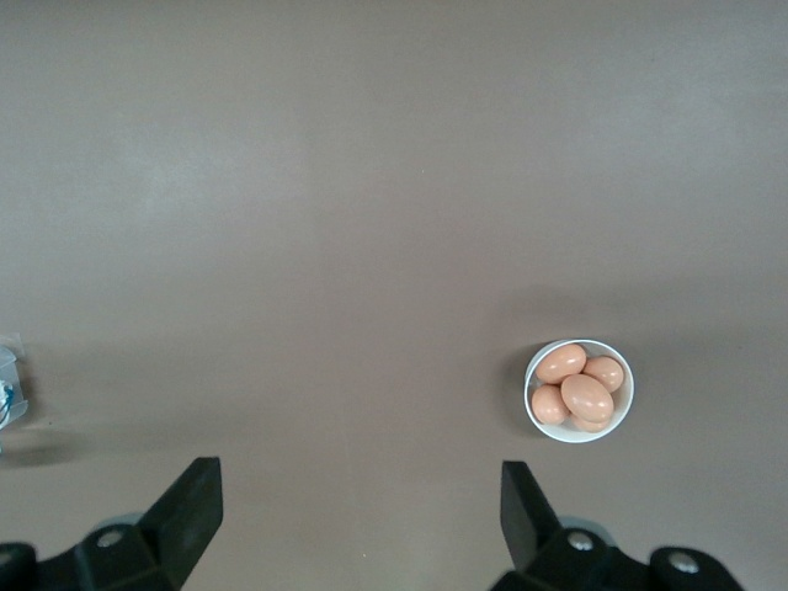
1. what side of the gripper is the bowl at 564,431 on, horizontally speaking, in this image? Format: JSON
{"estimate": "right"}
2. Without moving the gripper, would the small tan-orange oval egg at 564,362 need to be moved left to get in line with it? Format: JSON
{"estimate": true}
